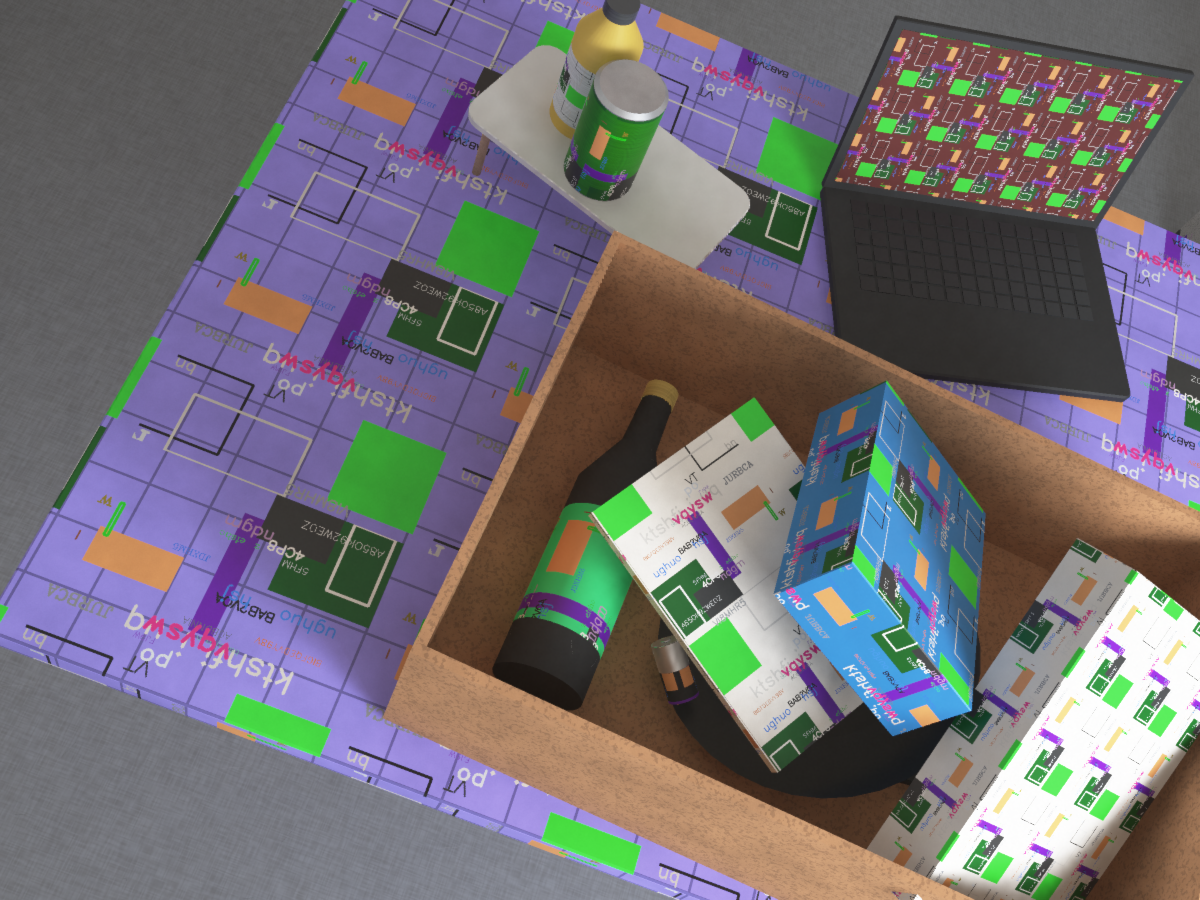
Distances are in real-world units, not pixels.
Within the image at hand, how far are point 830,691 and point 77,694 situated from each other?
3.999 ft

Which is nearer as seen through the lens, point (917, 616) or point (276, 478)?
point (917, 616)

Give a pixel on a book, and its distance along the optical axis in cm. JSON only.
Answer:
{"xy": [726, 576], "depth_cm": 104.6}

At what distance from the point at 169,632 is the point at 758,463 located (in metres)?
0.478

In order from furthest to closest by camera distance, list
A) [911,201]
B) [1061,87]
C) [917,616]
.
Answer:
[911,201], [1061,87], [917,616]

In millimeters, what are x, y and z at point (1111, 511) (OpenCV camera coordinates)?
(441, 53, 1163)

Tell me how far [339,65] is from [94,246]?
1.002 m

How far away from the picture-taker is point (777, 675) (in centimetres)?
103.8

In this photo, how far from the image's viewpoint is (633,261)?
1120 millimetres

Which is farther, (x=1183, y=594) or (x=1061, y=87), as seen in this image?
(x=1061, y=87)

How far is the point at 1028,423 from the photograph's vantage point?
1.348 m

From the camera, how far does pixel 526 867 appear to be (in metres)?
1.905

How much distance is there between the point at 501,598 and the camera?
1.123m

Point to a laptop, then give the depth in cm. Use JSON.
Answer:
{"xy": [987, 206], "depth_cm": 144.0}

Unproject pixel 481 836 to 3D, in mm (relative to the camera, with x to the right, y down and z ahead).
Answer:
(-168, 547, 1908)

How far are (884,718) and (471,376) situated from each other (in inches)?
18.74

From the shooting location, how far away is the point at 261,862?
1.820m

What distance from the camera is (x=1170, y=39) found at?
10.071 ft

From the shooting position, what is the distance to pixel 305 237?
1.232 m
